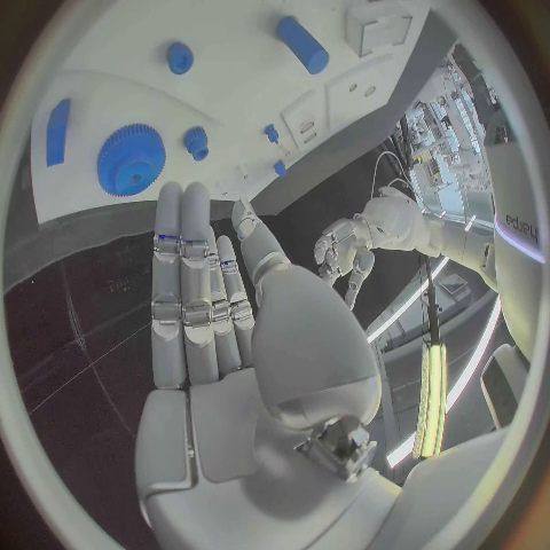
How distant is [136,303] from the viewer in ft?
1.584

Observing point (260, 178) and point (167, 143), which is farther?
point (260, 178)

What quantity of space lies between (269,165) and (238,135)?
129 millimetres

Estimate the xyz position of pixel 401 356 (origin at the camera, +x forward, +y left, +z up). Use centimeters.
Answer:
(202.2, -236.9, -118.1)

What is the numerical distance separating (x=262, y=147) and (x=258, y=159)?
0.091ft

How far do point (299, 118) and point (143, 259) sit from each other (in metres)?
0.671

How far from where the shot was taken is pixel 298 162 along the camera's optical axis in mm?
327

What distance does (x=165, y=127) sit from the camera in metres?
0.088

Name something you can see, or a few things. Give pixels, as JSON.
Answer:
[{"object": "gear", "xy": [128, 160]}]

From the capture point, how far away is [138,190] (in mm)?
99

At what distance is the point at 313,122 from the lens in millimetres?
187

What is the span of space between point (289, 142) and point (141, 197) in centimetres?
23.4

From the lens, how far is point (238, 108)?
4.62 inches

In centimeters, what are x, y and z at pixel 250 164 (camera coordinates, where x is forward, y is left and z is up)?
(23.1, 3.2, 14.7)

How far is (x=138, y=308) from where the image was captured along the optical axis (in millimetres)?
482

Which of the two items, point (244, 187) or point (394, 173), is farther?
point (394, 173)

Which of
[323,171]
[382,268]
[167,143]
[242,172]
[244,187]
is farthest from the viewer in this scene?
[382,268]

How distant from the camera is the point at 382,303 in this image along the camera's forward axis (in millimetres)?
1117
